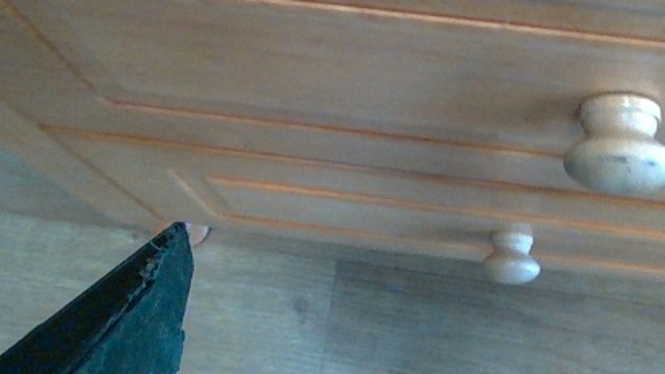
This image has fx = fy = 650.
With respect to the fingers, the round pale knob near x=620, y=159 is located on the right.
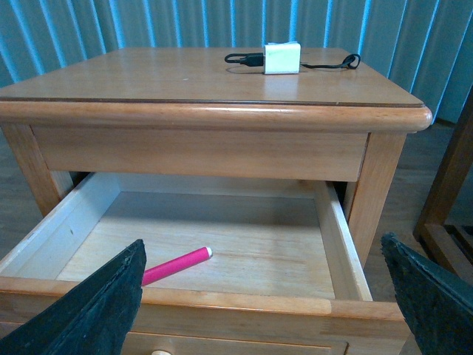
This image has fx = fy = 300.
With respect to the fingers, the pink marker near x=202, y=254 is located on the left.
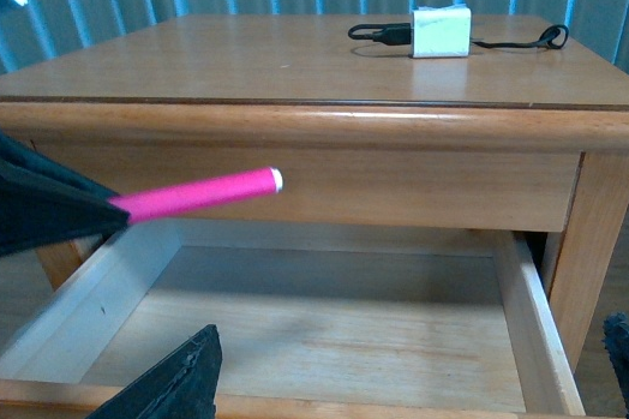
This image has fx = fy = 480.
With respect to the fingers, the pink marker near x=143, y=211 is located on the left.
